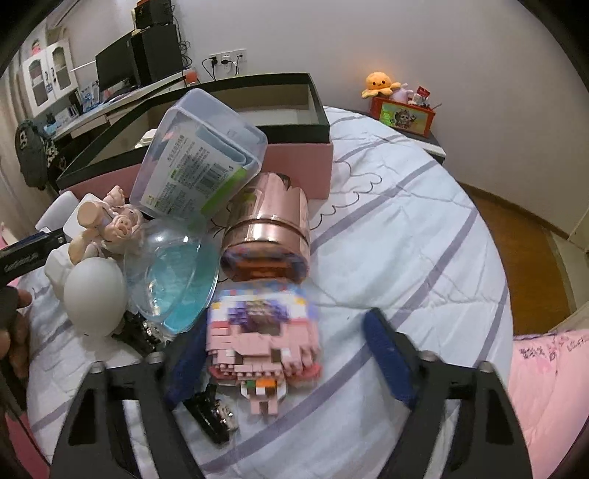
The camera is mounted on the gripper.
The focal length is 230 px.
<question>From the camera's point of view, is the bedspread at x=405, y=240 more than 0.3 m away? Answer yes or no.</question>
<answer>no</answer>
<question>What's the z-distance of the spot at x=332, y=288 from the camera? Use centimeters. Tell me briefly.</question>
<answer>The spot at x=332, y=288 appears at a camera distance of 12.3 cm.</answer>
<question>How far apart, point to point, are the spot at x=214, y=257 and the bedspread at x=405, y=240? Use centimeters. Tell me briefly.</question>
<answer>Measured point to point, the spot at x=214, y=257 and the bedspread at x=405, y=240 are 12.6 cm apart.</answer>
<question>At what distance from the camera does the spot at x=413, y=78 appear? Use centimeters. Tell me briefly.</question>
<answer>Along the camera's viewing axis, the spot at x=413, y=78 is 84.1 cm out.</answer>
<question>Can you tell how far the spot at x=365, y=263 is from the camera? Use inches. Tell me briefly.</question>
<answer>The distance from the camera to the spot at x=365, y=263 is 5.2 in.</answer>
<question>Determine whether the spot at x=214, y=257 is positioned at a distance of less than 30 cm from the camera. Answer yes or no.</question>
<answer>yes</answer>
